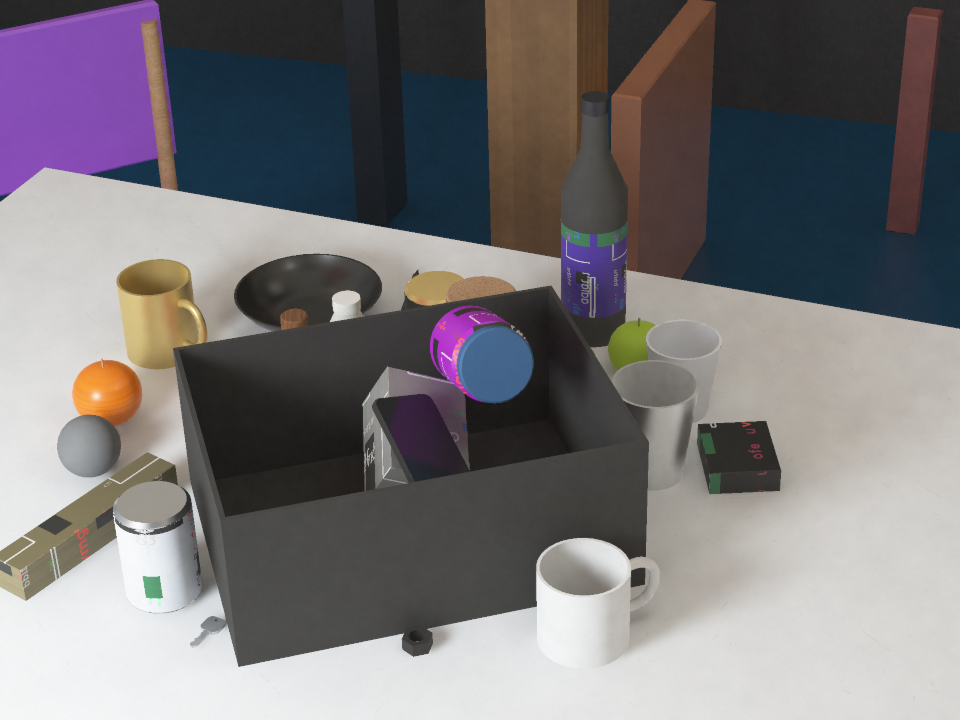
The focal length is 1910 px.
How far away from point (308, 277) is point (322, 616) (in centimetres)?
67.2

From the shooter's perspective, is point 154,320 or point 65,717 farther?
point 154,320

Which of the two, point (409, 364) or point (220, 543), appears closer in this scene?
point (220, 543)

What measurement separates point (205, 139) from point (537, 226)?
1.349m

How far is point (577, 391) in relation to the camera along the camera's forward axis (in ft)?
6.451

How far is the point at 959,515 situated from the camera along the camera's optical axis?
6.374 feet

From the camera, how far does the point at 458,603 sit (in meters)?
1.810

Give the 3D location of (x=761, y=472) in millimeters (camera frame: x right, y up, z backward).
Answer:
(290, -116, -1970)

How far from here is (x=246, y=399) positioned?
1.979 metres

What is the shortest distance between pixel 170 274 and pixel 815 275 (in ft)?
6.921

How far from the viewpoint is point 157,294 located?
216.2 cm

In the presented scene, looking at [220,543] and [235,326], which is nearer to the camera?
[220,543]

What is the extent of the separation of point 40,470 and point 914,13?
2470 millimetres

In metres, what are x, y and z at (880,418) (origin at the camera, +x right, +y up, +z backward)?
(0.438, -0.064, -2.091)

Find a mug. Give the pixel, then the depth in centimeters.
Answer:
[587, 618], 173.1 centimeters

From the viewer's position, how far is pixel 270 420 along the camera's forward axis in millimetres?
2001

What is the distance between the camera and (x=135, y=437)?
6.878ft

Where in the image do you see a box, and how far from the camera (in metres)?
(74,530), 1.895 metres

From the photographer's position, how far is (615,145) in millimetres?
3581
